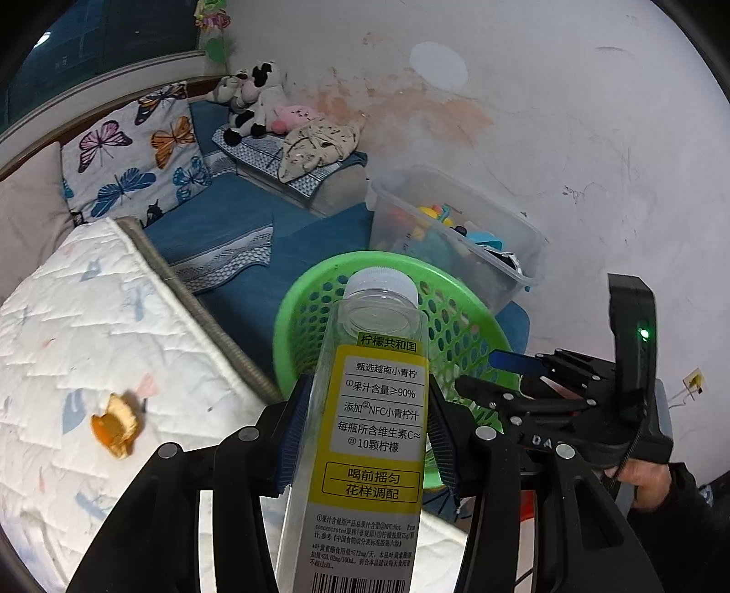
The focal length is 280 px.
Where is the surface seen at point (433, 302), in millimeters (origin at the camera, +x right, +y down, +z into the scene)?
(95, -10, 381)

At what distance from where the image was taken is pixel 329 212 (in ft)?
2.969

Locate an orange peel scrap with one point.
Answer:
(114,426)

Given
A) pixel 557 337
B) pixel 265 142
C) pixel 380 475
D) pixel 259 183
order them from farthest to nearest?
pixel 259 183 > pixel 265 142 > pixel 557 337 > pixel 380 475

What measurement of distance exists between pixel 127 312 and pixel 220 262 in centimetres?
50.9

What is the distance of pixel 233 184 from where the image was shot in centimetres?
98.3

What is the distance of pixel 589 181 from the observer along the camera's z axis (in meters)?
0.514

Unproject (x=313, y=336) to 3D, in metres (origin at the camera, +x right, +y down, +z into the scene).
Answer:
(-0.067, 0.035, 0.371)

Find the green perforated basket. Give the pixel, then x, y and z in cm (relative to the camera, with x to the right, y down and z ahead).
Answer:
[315,300], at (-5.6, -1.1, 32.0)

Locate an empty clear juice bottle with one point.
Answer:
(375, 410)

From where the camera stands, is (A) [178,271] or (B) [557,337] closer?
(A) [178,271]

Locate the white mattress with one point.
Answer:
[69,345]

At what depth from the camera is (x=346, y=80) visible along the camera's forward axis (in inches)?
29.73

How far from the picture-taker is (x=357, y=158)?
88.2 centimetres

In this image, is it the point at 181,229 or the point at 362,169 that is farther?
the point at 362,169

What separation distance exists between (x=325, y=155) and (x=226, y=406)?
798 mm

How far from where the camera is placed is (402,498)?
0.228ft

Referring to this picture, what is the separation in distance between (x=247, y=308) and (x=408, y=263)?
42.8 cm

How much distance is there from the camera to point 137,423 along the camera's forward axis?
159 mm

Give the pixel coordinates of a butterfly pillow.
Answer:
(133,156)

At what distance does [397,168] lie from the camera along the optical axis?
0.872 m

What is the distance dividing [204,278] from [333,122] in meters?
0.742
